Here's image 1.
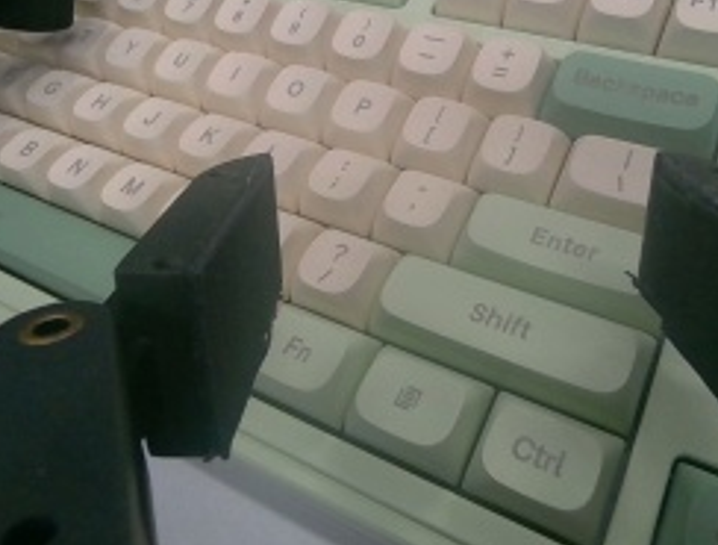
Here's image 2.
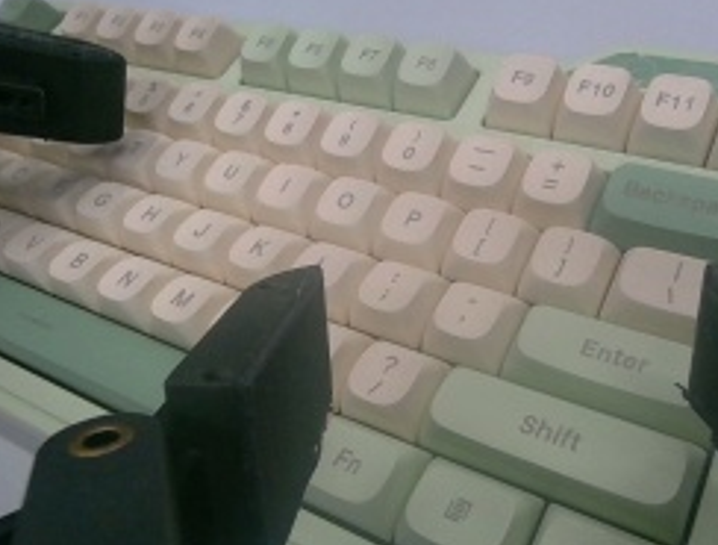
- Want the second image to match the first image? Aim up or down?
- down
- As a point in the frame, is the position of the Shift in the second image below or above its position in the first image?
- below
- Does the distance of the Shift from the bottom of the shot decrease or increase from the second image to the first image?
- increase
